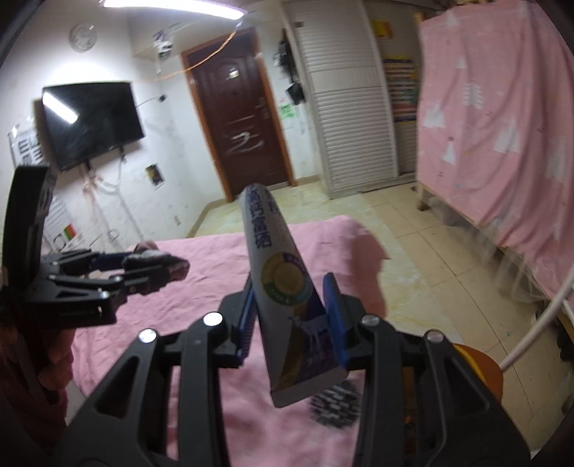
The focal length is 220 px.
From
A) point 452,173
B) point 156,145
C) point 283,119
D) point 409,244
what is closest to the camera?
point 452,173

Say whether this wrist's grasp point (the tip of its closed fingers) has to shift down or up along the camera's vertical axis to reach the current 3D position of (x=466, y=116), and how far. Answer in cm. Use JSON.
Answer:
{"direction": "up", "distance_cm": 66.6}

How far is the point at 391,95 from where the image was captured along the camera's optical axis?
5.528 ft

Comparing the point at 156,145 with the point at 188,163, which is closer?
the point at 156,145

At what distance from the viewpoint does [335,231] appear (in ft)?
1.139

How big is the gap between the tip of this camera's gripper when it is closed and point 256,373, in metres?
0.111

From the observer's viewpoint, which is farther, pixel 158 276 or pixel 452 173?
pixel 452 173

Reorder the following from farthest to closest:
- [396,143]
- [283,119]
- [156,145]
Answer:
[283,119] > [396,143] > [156,145]

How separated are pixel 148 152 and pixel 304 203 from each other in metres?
1.608

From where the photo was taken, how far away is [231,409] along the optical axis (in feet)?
0.479

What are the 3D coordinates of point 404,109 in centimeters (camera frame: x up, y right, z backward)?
(115.4, 112.5, -174.9)

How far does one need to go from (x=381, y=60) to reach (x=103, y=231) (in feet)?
8.389

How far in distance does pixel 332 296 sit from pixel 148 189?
76.24 inches

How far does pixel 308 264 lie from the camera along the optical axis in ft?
0.935

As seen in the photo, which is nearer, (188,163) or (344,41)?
(344,41)

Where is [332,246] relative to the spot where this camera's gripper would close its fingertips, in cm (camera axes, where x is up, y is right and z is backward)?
(0.8, 5.9, -18.4)

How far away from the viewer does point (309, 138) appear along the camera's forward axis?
7.284ft

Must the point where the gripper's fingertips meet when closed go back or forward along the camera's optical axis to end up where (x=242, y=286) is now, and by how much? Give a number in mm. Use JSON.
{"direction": "forward", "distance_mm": 166}

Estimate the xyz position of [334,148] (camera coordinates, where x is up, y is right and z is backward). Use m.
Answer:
(0.714, 0.395, -1.909)

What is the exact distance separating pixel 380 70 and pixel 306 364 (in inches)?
87.39

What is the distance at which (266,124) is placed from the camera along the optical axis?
235.7 cm

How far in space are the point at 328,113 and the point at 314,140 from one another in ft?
1.098

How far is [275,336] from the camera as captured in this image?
8.4 cm

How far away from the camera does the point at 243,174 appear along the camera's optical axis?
2.640m

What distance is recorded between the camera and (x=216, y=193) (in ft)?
8.884

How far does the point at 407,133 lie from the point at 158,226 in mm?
2491

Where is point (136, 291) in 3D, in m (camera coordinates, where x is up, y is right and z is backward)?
(-0.048, -0.114, -0.129)
